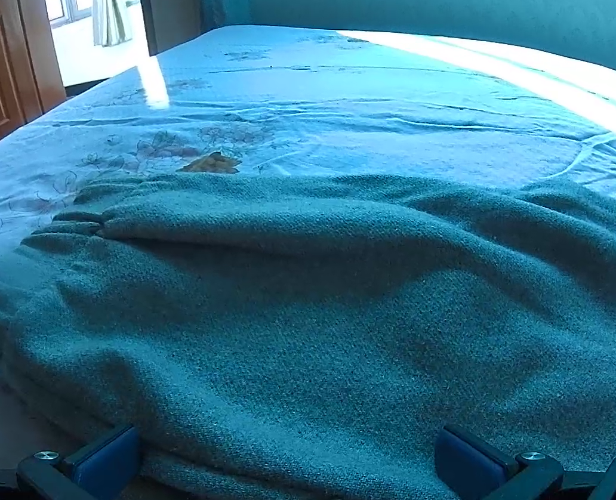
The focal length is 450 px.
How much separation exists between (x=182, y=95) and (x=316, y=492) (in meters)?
0.55

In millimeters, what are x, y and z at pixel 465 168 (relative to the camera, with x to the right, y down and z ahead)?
(121, -66, 329)

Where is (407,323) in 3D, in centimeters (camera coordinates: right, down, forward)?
(3.9, 2.8, 16.9)

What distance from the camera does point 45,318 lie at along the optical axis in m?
0.15

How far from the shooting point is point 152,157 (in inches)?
15.38

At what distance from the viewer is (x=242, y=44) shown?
35.56 inches

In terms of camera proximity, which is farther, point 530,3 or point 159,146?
point 530,3

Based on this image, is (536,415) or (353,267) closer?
(536,415)

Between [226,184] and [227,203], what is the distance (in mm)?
27

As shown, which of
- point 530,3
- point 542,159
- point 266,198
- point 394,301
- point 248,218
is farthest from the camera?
point 530,3

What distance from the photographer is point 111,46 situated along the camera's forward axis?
3.00 m

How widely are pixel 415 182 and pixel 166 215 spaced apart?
0.14m

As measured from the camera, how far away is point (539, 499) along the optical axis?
0.234 feet

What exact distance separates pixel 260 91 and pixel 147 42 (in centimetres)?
144.4

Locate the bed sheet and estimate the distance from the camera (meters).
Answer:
[350,88], 0.534 meters

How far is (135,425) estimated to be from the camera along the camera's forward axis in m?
0.12

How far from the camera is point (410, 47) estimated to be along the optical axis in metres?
0.85

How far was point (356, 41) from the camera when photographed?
92.6 centimetres
